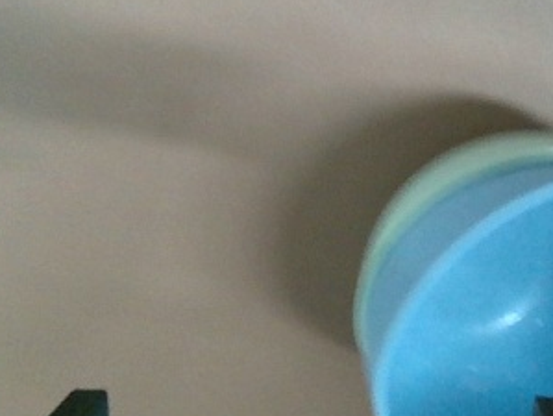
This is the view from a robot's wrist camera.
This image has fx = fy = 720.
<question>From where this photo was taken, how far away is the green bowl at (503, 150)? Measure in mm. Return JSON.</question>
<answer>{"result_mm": 246}</answer>
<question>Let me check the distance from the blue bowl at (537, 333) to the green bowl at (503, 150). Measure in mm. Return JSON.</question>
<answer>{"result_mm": 105}</answer>
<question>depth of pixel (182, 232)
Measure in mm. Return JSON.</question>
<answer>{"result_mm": 314}</answer>
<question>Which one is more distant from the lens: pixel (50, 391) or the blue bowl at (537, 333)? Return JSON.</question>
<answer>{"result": "pixel (50, 391)"}</answer>
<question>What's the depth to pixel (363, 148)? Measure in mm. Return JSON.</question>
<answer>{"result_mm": 292}</answer>
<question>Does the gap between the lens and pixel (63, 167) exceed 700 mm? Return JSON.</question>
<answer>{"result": false}</answer>
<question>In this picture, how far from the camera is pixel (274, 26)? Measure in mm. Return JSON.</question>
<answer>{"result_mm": 267}</answer>
